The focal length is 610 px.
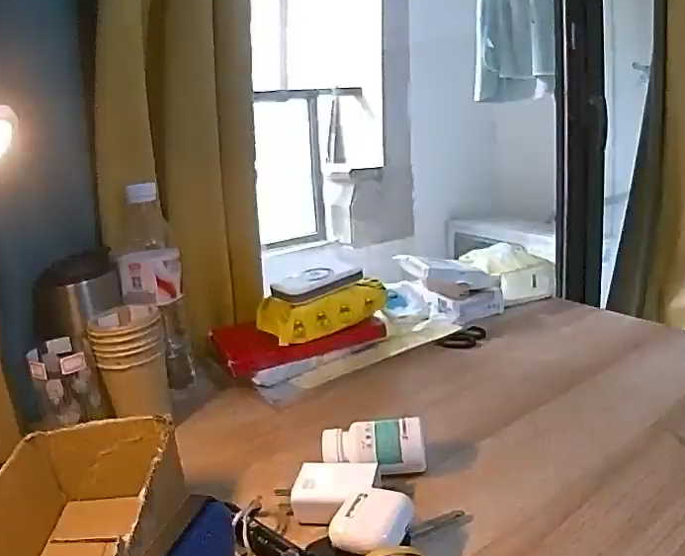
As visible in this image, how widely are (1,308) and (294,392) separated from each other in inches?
12.53

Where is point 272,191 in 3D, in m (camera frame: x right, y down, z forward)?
(-0.296, -0.358, 2.508)

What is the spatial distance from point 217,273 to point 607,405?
44.5 centimetres

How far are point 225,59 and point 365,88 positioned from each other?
1.94m

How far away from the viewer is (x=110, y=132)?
22.95 inches

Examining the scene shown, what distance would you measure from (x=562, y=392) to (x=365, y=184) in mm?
2079

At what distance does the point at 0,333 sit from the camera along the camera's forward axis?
548mm

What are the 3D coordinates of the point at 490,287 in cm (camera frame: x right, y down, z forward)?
(18.5, 1.2, 74.9)

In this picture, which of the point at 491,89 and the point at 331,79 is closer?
the point at 491,89

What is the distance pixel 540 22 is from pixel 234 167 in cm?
156.9

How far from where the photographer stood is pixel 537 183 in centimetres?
265.1

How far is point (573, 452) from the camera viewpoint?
1.449ft

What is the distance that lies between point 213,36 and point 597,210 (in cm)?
94.4

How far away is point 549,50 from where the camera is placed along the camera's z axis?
184.0 cm

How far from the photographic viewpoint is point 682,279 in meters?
1.13

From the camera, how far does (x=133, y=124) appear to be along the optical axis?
595 millimetres

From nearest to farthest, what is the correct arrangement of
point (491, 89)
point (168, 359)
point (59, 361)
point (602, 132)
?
point (59, 361) → point (168, 359) → point (602, 132) → point (491, 89)

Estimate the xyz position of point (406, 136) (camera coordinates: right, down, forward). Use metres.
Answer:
(0.260, -0.604, 2.552)

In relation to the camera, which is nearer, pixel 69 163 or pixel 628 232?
pixel 69 163

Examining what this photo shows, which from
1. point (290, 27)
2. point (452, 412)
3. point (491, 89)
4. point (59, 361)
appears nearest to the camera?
point (59, 361)

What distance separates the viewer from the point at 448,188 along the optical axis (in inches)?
106.80

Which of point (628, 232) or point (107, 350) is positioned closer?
point (107, 350)

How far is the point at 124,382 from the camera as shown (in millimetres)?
525
